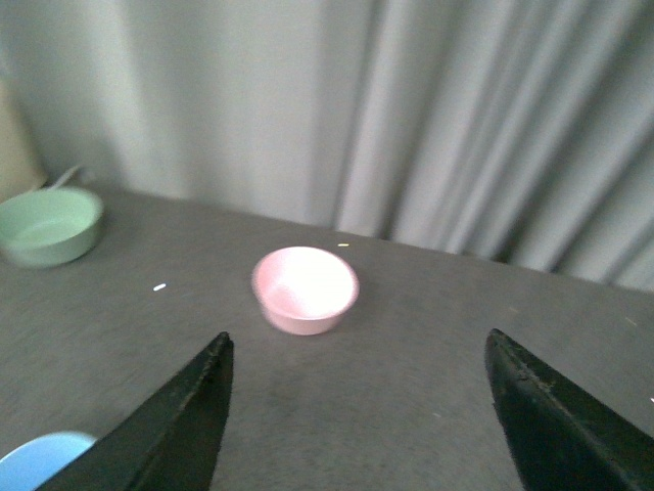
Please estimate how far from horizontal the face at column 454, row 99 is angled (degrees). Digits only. 87
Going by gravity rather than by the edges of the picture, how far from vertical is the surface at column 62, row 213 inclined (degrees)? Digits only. 46
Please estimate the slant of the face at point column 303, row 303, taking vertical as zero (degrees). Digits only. 87
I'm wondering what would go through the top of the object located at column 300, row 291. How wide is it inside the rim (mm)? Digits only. 113
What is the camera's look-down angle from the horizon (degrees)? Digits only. 39
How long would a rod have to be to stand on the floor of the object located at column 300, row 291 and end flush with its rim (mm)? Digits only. 43
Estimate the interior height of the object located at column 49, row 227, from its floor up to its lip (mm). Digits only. 36
